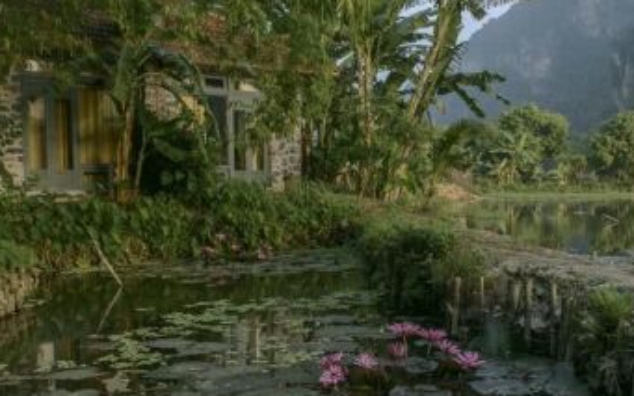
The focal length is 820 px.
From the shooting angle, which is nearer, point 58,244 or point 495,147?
point 58,244

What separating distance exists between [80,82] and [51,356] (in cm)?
792

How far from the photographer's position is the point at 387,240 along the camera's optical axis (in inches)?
420

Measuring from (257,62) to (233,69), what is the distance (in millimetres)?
537

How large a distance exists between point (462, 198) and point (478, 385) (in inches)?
962

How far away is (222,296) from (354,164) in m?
8.60

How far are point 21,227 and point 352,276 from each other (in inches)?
184

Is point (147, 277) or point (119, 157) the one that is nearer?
point (147, 277)

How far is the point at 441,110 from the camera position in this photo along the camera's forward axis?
19.9 metres

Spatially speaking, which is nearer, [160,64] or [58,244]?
[58,244]

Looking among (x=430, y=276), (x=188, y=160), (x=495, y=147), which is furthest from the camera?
(x=495, y=147)

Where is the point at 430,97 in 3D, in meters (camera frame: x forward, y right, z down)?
(19.09, 2.64, -2.32)

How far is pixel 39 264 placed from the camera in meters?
11.3

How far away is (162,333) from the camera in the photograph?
26.9ft

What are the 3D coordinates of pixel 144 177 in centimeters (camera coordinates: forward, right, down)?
(1456, -303, -35)

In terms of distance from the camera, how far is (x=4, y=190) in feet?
39.2

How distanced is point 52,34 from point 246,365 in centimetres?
569

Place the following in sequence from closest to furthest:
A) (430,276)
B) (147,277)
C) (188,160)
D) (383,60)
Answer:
(430,276) → (147,277) → (188,160) → (383,60)

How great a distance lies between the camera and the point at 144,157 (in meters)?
14.2

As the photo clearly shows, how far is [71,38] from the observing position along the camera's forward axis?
10.9 meters

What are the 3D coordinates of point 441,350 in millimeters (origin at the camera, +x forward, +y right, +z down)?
(7060, 1091, 1334)

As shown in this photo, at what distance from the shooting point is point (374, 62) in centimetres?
1839

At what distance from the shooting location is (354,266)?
12578mm
